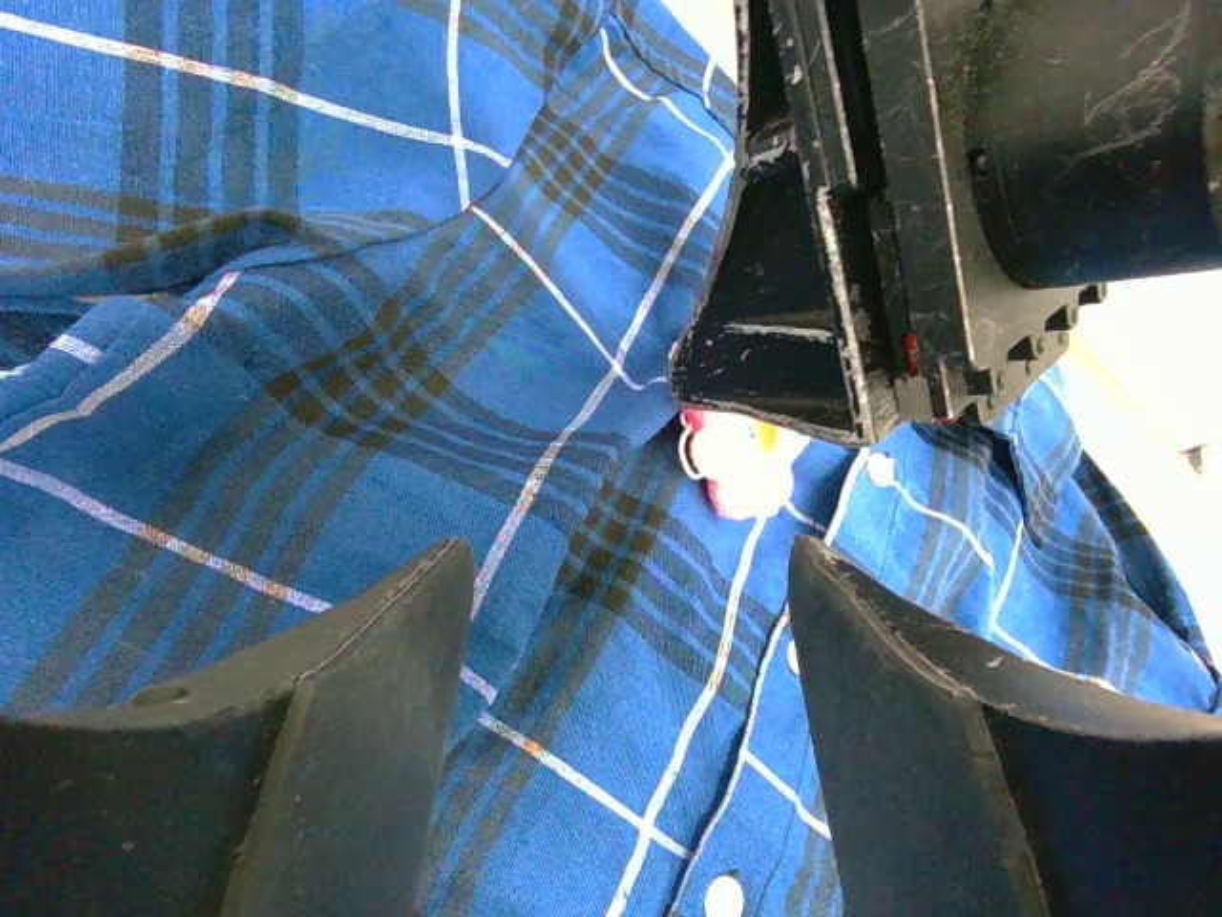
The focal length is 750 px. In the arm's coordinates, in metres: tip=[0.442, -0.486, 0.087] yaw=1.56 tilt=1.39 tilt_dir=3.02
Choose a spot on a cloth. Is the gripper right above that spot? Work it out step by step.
Cloth: at (354, 266)
Where the gripper would land: (549, 599)
Error right in the image: about -0.060 m
Error up in the image: about 0.067 m
Image right, in the arm's axes = (cos(yaw), sin(yaw)) = (cos(1.56), sin(1.56)) = (0.011, 1.000)
Image up, in the arm's axes = (-sin(yaw), cos(yaw)) = (-1.000, 0.011)
Move = error right * image right + error up * image up = -0.060 * (0.011, 1.000) + 0.067 * (-1.000, 0.011) = (-0.068, -0.059) m
Target = tip + move = (0.442, -0.486) + (-0.068, -0.059) = (0.374, -0.545) m
Distance to move = sqrt((-0.068)^2 + (-0.059)^2) = 0.090 m
Lined up (within 0.02 m)? 0.090 >= 0.02, so no
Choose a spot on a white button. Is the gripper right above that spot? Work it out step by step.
White button: at (881, 467)
Where the gripper would land: (549, 599)
Error right in the image: about 0.143 m
Error up in the image: about 0.079 m
Image right, in the arm's axes = (cos(yaw), sin(yaw)) = (cos(1.56), sin(1.56)) = (0.011, 1.000)
Image up, in the arm's axes = (-sin(yaw), cos(yaw)) = (-1.000, 0.011)
Move = error right * image right + error up * image up = 0.143 * (0.011, 1.000) + 0.079 * (-1.000, 0.011) = (-0.077, 0.144) m
Target = tip + move = (0.442, -0.486) + (-0.077, 0.144) = (0.365, -0.342) m
Distance to move = sqrt((-0.077)^2 + 0.144^2) = 0.163 m
Lined up (within 0.02 m)? 0.163 >= 0.02, so no
